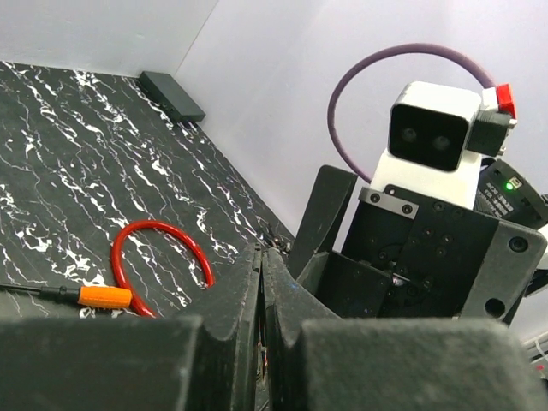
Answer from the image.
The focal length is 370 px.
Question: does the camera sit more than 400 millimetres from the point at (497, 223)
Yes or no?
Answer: no

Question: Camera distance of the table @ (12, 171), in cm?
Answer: Roughly 51.5 centimetres.

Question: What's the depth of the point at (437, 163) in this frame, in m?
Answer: 0.217 metres.

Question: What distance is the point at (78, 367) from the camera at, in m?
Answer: It's about 0.031 metres away.

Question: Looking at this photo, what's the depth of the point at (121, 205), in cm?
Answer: I'd estimate 60.8 centimetres.

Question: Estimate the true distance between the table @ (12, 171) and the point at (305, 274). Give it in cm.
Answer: That's roughly 51.1 centimetres.

